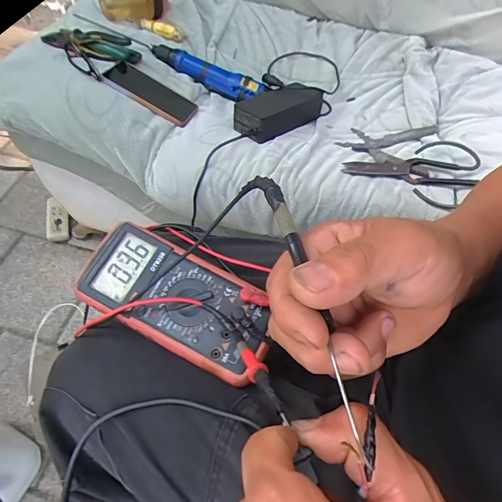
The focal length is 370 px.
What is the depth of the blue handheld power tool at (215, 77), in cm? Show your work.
Edge pixels: (150, 48), (261, 92)
True size across the view: about 23.3 cm
Size in pixels = sqrt((261 - 150)^2 + (92 - 48)^2) = 119 px
Depth = focal length * true size / size in pixels = 370 * 23.3 / 119 = 72.4 cm
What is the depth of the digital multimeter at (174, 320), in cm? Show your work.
Edge pixels: (93, 254), (267, 349)
True size across the view: about 18.3 cm
Size in pixels = sqrt((267 - 93)^2 + (349 - 254)^2) = 198 px
Depth = focal length * true size / size in pixels = 370 * 18.3 / 198 = 34.2 cm
